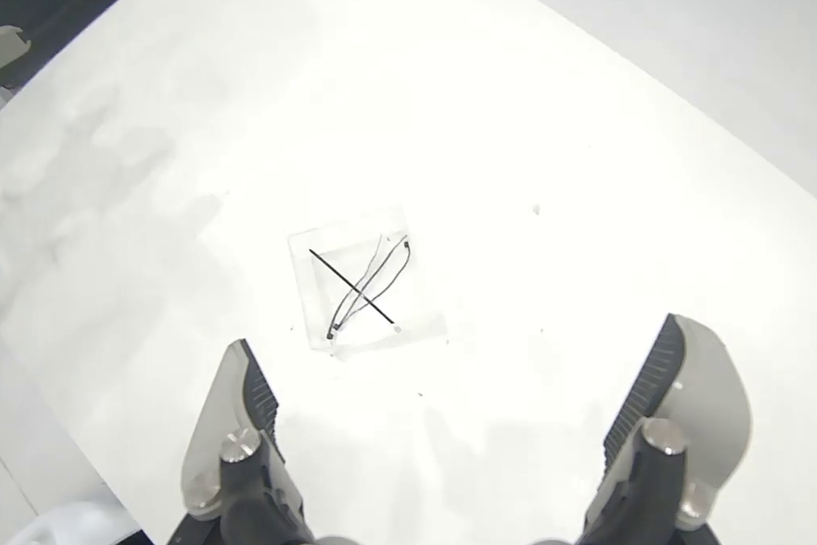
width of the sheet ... 11.2cm.
